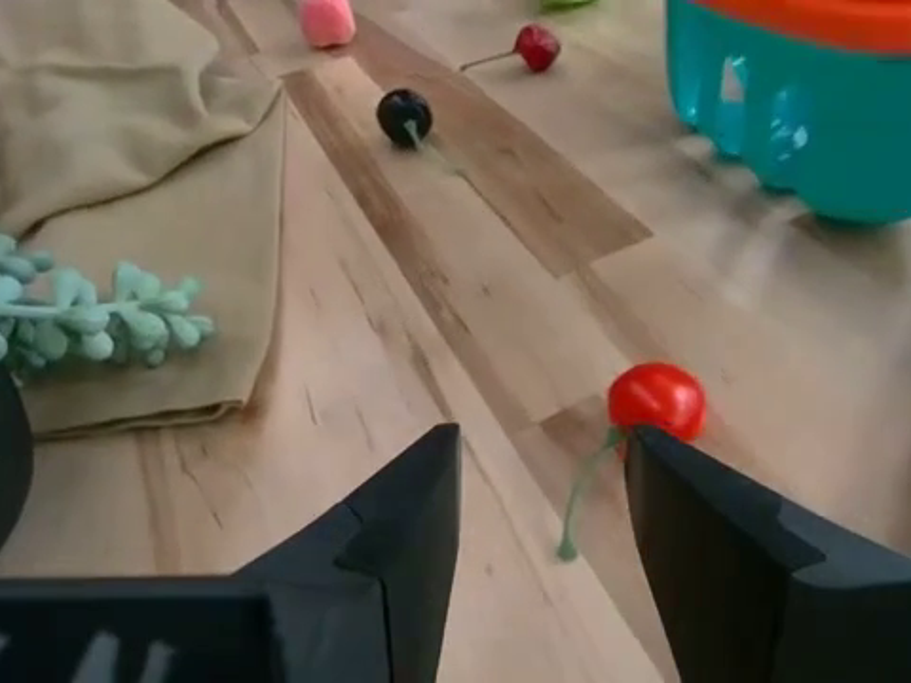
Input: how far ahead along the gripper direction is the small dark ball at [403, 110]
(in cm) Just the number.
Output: 18.9
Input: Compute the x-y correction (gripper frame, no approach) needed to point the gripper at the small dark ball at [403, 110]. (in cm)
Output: left: 5.0, up: 5.5
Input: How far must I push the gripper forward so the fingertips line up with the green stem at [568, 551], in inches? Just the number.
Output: 0.9
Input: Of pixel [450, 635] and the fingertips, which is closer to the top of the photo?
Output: the fingertips
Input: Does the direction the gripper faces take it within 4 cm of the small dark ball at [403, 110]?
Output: no
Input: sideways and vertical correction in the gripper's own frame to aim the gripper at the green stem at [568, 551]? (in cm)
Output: right: 0.7, down: 4.2
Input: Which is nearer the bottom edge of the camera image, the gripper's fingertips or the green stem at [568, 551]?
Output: the green stem at [568, 551]
